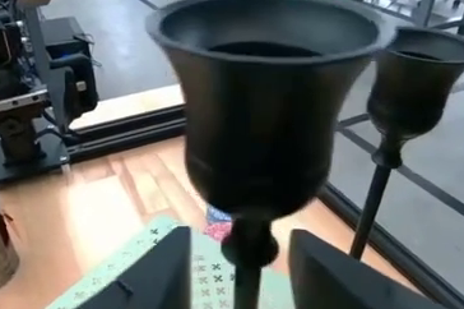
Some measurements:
In the gripper's camera frame, the direction toward the cup is up.
The distance between the lens and the cup is 7 centimetres.
